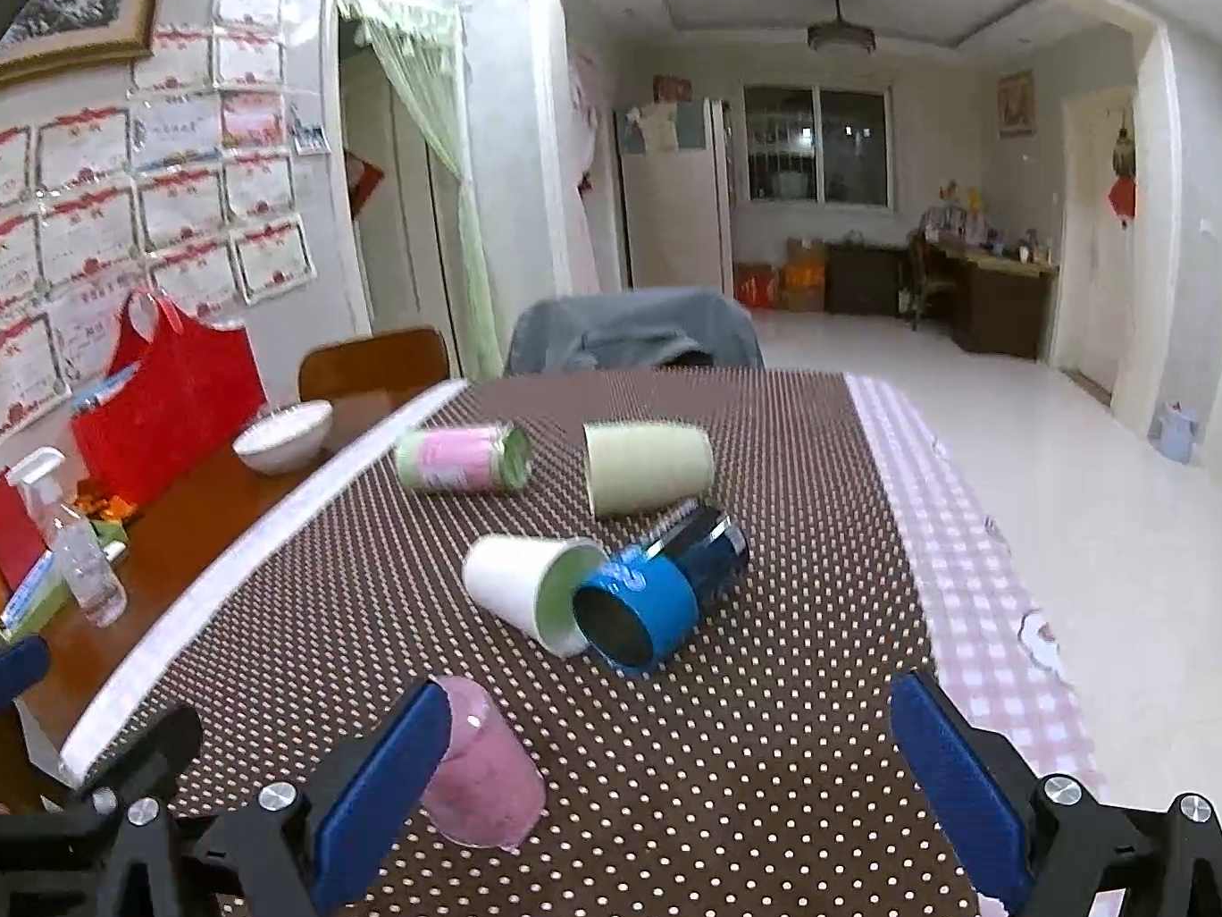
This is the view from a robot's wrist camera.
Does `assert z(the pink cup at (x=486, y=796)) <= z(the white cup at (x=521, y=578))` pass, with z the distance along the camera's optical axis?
Yes.

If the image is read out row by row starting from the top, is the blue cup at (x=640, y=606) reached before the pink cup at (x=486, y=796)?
Yes.

